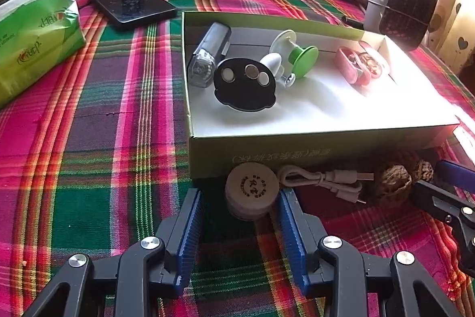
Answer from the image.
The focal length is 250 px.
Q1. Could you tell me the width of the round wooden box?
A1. 26 mm

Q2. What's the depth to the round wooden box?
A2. 120 mm

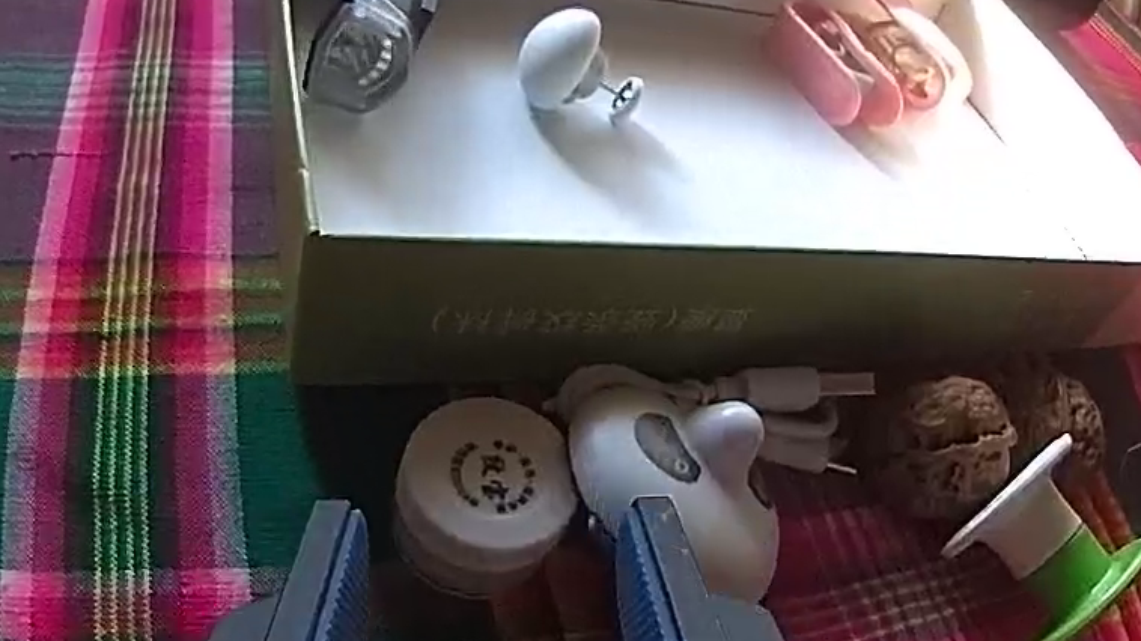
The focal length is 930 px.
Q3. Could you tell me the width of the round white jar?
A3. 27 mm

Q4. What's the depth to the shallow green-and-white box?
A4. 155 mm

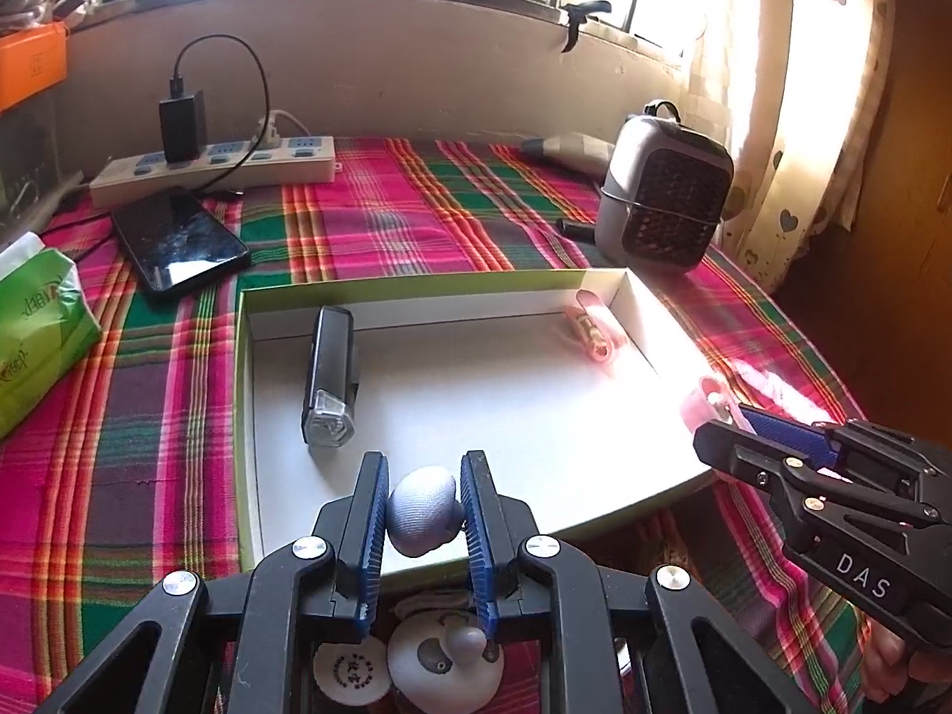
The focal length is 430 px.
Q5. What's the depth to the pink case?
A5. 249 mm

